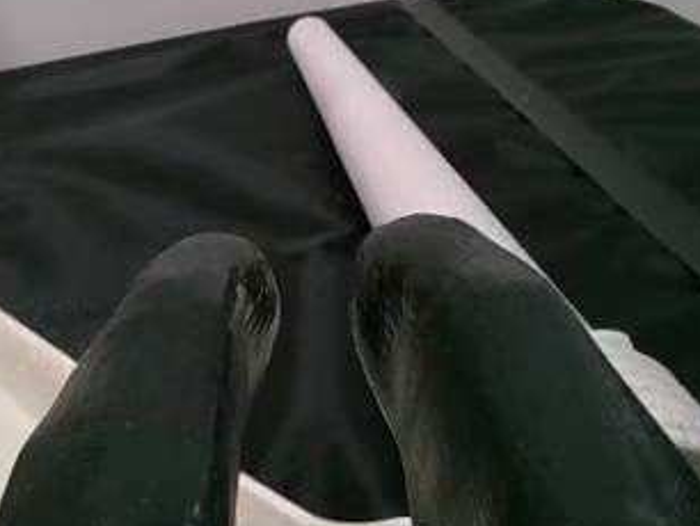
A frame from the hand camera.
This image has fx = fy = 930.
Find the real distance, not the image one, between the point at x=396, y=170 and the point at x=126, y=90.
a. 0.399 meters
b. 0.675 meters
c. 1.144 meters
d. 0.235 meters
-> d
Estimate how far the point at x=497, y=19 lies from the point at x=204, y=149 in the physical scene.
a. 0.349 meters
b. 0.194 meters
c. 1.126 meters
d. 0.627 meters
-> b
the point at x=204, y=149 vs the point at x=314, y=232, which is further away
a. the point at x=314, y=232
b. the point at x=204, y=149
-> b
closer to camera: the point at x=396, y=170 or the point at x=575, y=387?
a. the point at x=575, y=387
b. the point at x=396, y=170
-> a
